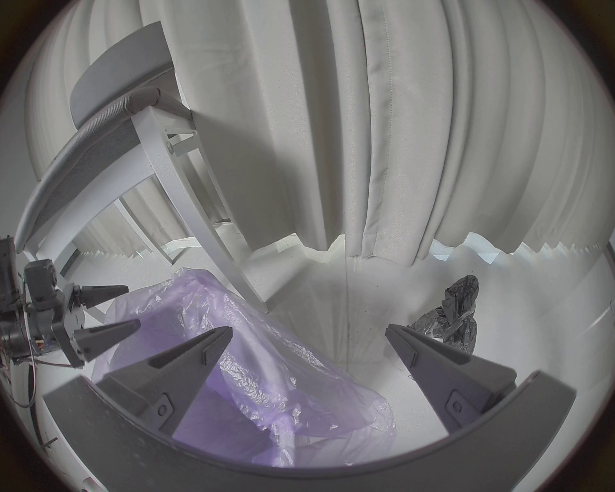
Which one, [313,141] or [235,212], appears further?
[235,212]

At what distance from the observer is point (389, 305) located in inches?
13.64

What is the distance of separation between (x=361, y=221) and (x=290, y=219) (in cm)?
21.6

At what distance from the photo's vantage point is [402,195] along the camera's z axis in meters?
0.268

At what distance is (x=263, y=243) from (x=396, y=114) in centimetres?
45.7

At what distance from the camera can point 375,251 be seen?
0.395 meters

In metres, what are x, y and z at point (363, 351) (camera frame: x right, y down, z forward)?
(0.110, 0.209, 0.289)

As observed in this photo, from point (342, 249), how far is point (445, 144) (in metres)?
0.368

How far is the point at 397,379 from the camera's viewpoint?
0.236 m

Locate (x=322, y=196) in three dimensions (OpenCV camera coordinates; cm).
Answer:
(3.0, -10.6, 34.0)

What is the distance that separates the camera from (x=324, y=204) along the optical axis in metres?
0.358

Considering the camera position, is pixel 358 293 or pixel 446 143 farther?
pixel 358 293

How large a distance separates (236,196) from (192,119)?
20.2 cm

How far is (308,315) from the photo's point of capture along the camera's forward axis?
36.5cm

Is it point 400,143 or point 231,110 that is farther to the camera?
point 231,110

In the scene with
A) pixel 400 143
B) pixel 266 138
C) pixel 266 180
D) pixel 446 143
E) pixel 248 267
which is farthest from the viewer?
pixel 248 267

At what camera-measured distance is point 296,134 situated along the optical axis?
262mm

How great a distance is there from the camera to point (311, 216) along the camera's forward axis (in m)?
0.385

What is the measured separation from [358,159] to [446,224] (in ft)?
1.050

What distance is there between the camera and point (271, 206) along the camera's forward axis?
442 millimetres

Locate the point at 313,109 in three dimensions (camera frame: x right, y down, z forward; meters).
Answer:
(0.008, -0.226, 0.225)

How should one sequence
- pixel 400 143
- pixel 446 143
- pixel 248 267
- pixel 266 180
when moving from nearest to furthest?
pixel 446 143
pixel 400 143
pixel 266 180
pixel 248 267

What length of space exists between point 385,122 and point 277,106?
0.197m
